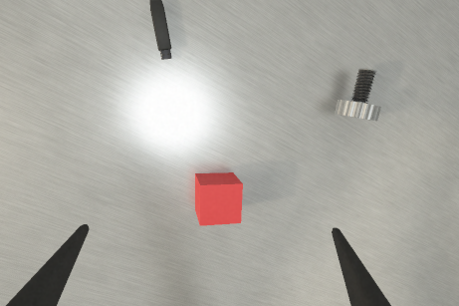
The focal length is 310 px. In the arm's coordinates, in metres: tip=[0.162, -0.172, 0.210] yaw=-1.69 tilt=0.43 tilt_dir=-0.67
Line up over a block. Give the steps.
Block: at (218, 198)
Spot straight below the gripper: (184, 156)
Offset right in the image ≈ 0.025 m
Offset up in the image ≈ -0.028 m
Image right, in the arm's axes = (cos(yaw), sin(yaw)) = (cos(-1.69), sin(-1.69)) = (-0.119, -0.993)
Image up, in the arm's axes = (-sin(yaw), cos(yaw)) = (0.993, -0.119)
Move = offset right * image right + offset up * image up = 0.025 * (-0.119, -0.993) + (-0.028) * (0.993, -0.119) = (-0.031, -0.021) m
New position = tip + move = (0.162, -0.172) + (-0.031, -0.021) = (0.131, -0.193) m
Distance to move = sqrt((-0.031)^2 + (-0.021)^2) = 0.037 m
Lined up before moving (within 0.02 m)? 0.037 >= 0.02, so no
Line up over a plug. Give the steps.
Plug: at (160, 28)
Spot straight below the gripper: (184, 156)
Offset right in the image ≈ -0.016 m
Offset up in the image ≈ 0.103 m
Image right, in the arm's axes = (cos(yaw), sin(yaw)) = (cos(-1.69), sin(-1.69)) = (-0.119, -0.993)
Image up, in the arm's axes = (-sin(yaw), cos(yaw)) = (0.993, -0.119)
Move = offset right * image right + offset up * image up = -0.016 * (-0.119, -0.993) + 0.103 * (0.993, -0.119) = (0.104, 0.004) m
New position = tip + move = (0.162, -0.172) + (0.104, 0.004) = (0.266, -0.168) m
Distance to move = sqrt(0.104^2 + 0.004^2) = 0.104 m
Lined up before moving (within 0.02 m)? 0.104 >= 0.02, so no
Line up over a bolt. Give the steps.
Bolt: at (360, 97)
Spot straight below the gripper: (184, 156)
Offset right in the image ≈ 0.155 m
Offset up in the image ≈ 0.055 m
Image right, in the arm's axes = (cos(yaw), sin(yaw)) = (cos(-1.69), sin(-1.69)) = (-0.119, -0.993)
Image up, in the arm's axes = (-sin(yaw), cos(yaw)) = (0.993, -0.119)
Move = offset right * image right + offset up * image up = 0.155 * (-0.119, -0.993) + 0.055 * (0.993, -0.119) = (0.036, -0.160) m
New position = tip + move = (0.162, -0.172) + (0.036, -0.160) = (0.198, -0.332) m
Distance to move = sqrt(0.036^2 + (-0.160)^2) = 0.164 m
Lined up before moving (within 0.02 m)? 0.164 >= 0.02, so no
